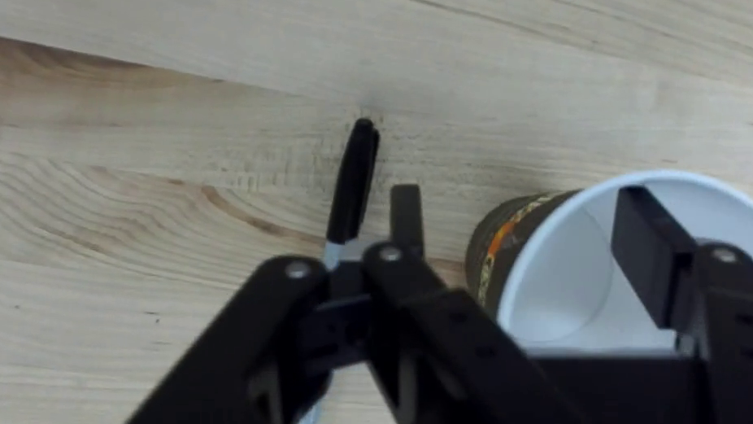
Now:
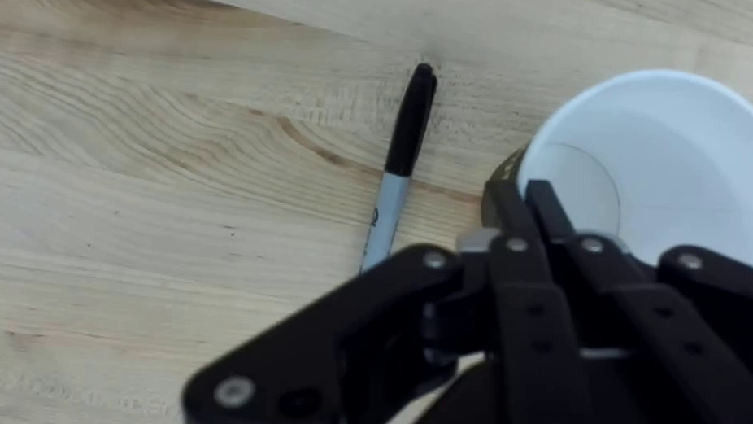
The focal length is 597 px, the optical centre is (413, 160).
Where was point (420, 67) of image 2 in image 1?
[359, 121]
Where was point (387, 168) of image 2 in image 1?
[329, 234]
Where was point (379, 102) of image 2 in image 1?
[316, 162]
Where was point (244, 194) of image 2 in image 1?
[168, 274]
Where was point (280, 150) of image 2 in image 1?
[206, 223]
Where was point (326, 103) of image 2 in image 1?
[256, 167]
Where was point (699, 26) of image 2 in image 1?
[659, 60]
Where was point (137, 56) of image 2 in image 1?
[31, 127]
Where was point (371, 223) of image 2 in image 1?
hidden
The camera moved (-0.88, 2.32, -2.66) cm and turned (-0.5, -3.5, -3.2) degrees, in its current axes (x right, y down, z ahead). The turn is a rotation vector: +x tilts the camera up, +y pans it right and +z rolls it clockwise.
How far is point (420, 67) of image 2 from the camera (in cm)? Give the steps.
Match in image 1: (359, 121)
Lens distortion: small
With the camera's turn undone = (359, 121) rotated by (0.5, 3.5, 3.2) degrees = (398, 114)
Disparity in y = 114 - 67 = 47 px
Pixels from centre = 114 - 160 = -46 px
Depth = (focal length * move down - pixels from centre * move ahead) / disparity = (597 * 2.32 - (-46) * (-2.66)) / 47 = (1385.04 - 122.36) / 47 = 1262.68 / 47 = 26.9 cm
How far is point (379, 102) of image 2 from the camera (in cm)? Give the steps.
Match in image 1: (316, 162)
Lens distortion: small
With the camera's turn undone = (316, 162) rotated by (0.5, 3.5, 3.2) degrees = (353, 152)
Disparity in y = 152 - 102 = 50 px
Pixels from centre = 152 - 160 = -8 px
Depth = (focal length * move down - pixels from centre * move ahead) / disparity = (597 * 2.32 - (-8) * (-2.66)) / 50 = (1385.04 - 21.28) / 50 = 1363.76 / 50 = 27.3 cm
